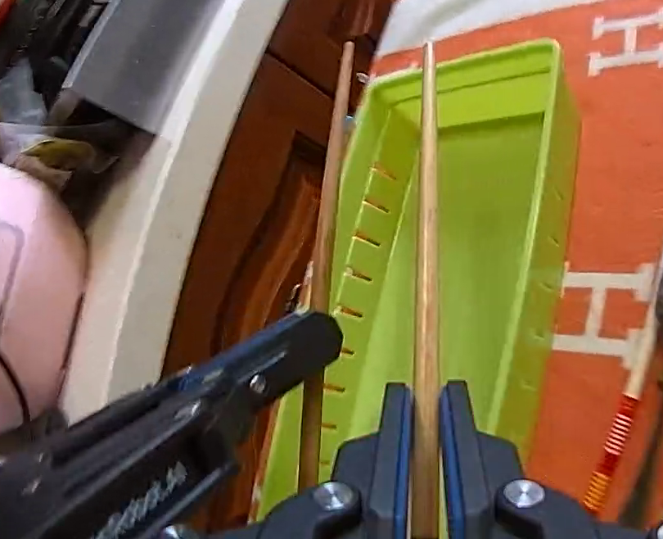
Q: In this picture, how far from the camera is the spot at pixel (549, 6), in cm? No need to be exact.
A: 26 centimetres
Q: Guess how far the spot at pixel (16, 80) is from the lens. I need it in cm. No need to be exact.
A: 39 centimetres
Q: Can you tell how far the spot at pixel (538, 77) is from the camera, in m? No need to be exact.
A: 0.21 metres
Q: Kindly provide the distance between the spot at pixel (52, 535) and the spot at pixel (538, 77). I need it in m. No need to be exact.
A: 0.25 metres
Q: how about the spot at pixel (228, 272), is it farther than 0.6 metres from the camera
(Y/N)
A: N
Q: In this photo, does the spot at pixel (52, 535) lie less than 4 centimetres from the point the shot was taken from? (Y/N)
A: N
